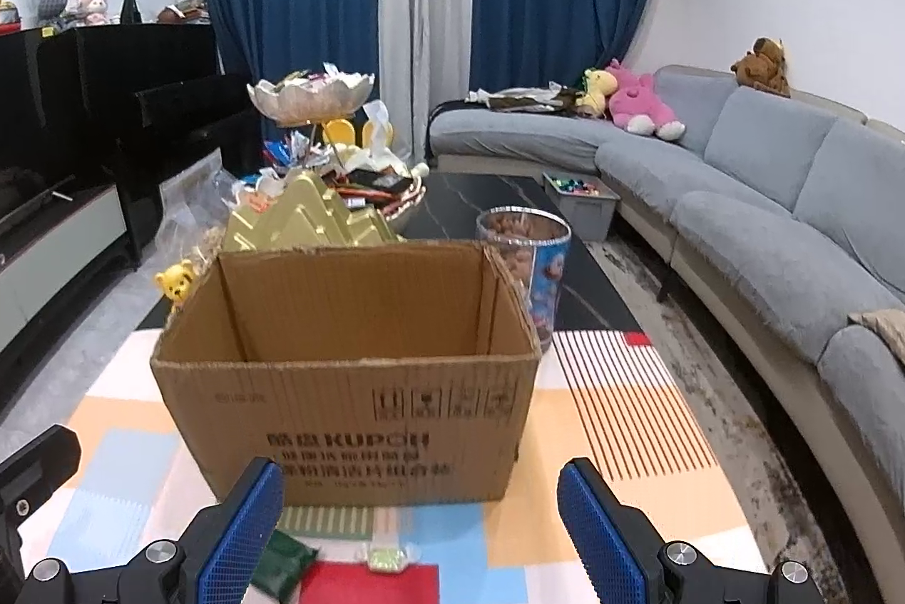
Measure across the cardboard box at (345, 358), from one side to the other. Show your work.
True size ≈ 20.2 cm
Edge pixels: (339, 248), (353, 504)
Size in the image = √((353 − 339)² + (504 − 248)²) = 256 px
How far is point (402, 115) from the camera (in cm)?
238.6
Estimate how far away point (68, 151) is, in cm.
126.5
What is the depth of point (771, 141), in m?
1.230
